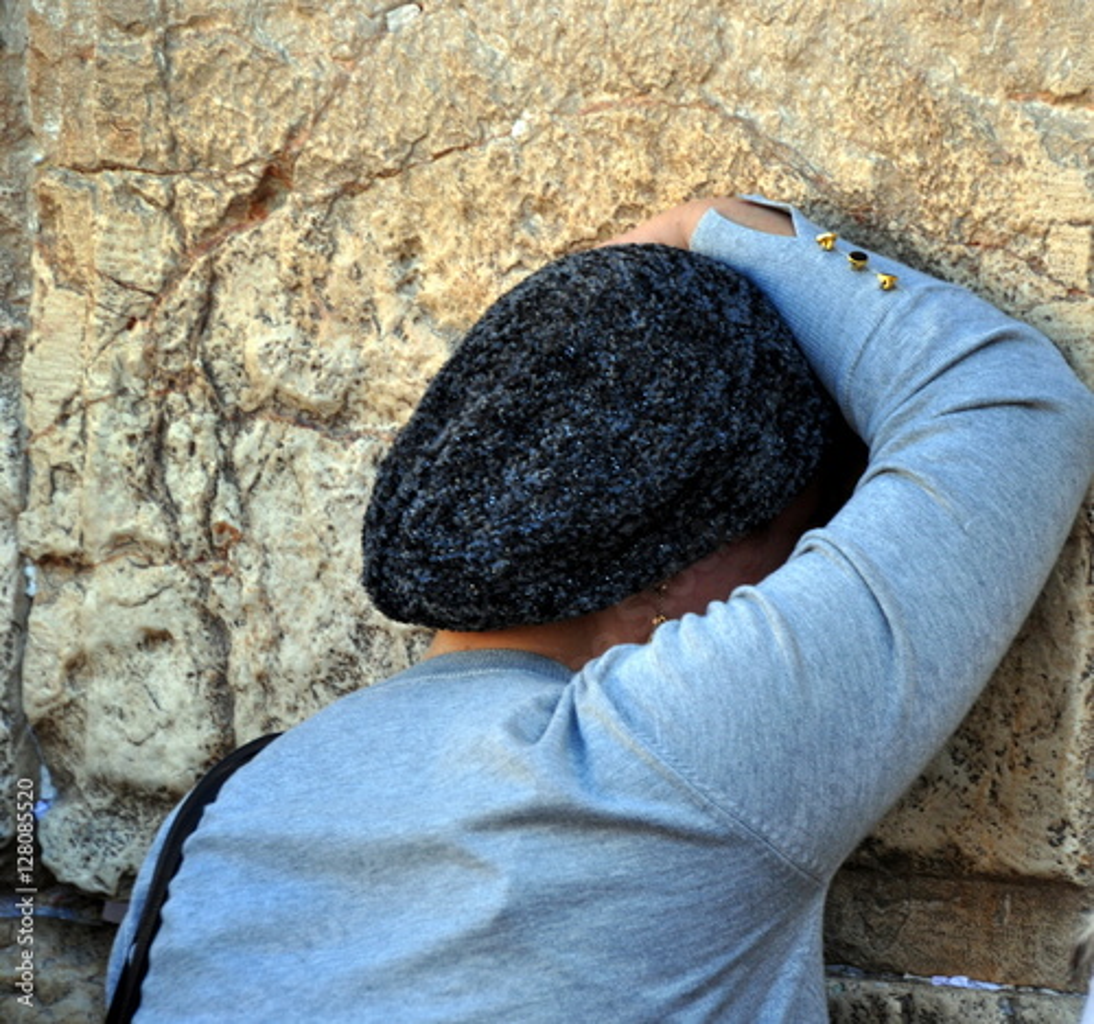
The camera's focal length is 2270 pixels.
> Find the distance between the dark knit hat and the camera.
118.5 cm
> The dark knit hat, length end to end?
26.0 cm
